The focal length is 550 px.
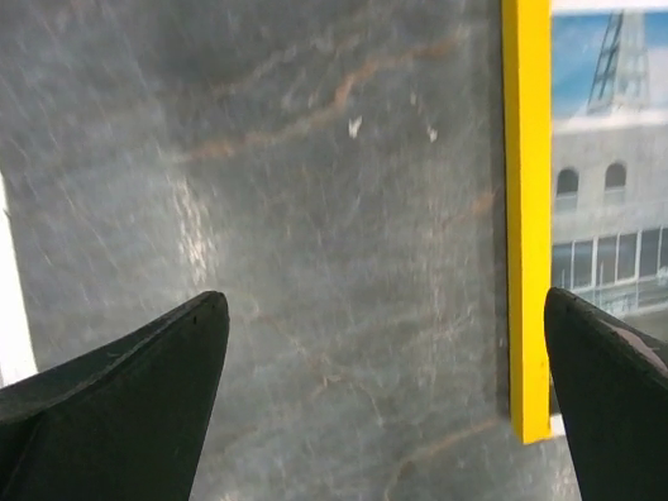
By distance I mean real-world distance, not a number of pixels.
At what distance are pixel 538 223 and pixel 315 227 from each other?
138mm

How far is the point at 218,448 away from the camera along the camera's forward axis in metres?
0.365

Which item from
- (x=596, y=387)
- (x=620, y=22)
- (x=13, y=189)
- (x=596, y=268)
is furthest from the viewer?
(x=596, y=268)

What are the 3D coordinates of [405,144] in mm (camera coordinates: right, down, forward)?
(43, -63, 322)

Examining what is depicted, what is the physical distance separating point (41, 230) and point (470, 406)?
0.294 meters

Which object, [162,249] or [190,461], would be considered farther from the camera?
[162,249]

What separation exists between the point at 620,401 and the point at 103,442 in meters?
0.087

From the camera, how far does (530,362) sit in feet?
1.189

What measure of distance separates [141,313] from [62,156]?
0.095m

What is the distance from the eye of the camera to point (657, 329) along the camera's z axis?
397mm

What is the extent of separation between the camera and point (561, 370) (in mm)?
128

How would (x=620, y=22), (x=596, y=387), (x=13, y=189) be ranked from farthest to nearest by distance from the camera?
1. (x=620, y=22)
2. (x=13, y=189)
3. (x=596, y=387)

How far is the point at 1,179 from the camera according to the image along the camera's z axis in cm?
29.3

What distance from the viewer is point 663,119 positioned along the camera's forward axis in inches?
13.52

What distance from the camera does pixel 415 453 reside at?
15.59 inches

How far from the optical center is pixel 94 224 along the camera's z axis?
1.010 ft

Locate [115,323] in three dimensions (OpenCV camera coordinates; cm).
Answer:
(-12.3, 4.1, 32.7)

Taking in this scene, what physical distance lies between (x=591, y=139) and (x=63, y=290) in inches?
12.97

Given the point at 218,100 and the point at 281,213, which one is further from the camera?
the point at 281,213

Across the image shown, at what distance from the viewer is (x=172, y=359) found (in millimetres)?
115

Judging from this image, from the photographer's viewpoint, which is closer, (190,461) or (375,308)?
(190,461)

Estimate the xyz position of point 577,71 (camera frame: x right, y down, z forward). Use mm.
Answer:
(152, -112, 323)

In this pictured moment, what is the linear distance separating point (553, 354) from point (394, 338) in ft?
0.759
